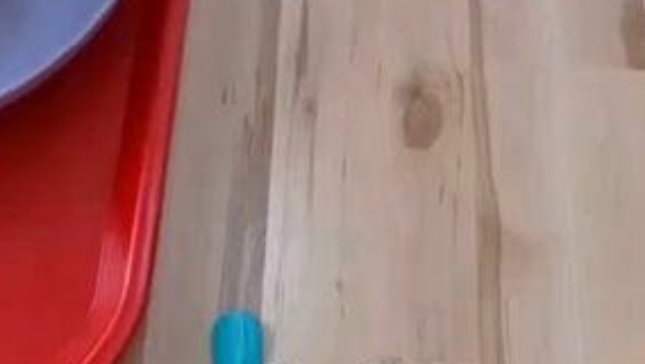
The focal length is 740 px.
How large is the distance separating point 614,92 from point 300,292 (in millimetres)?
177

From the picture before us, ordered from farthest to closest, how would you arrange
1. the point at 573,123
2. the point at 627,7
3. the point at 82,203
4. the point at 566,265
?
the point at 627,7 > the point at 573,123 > the point at 566,265 > the point at 82,203

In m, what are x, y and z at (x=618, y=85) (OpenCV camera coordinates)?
(0.136, -0.043, 0.357)

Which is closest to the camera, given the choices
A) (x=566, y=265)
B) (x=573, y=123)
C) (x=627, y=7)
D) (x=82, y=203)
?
(x=82, y=203)

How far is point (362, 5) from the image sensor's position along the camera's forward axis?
35.5 cm

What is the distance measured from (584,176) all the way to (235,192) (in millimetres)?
153

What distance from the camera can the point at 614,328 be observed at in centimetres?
30.5

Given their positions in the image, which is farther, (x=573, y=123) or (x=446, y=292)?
(x=573, y=123)

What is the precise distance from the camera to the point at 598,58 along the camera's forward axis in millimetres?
362

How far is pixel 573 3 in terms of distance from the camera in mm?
374

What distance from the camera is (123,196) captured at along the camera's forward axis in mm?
286

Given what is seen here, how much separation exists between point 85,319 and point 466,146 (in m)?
0.177

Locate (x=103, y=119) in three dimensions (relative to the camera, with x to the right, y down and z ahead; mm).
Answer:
(-92, -26, 308)

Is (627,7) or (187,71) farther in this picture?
(627,7)

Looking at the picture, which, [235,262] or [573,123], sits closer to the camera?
[235,262]

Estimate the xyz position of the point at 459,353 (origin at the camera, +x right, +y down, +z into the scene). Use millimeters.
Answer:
(54, 68, 290)

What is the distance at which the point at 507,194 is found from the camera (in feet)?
1.062

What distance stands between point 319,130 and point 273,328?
9.0 centimetres

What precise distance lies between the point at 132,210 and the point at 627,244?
20.8 cm

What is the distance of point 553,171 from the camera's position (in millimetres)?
332

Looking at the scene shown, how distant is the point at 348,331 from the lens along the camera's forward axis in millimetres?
287

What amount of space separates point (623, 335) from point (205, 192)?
18.1 centimetres

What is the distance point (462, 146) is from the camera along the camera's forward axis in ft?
1.084
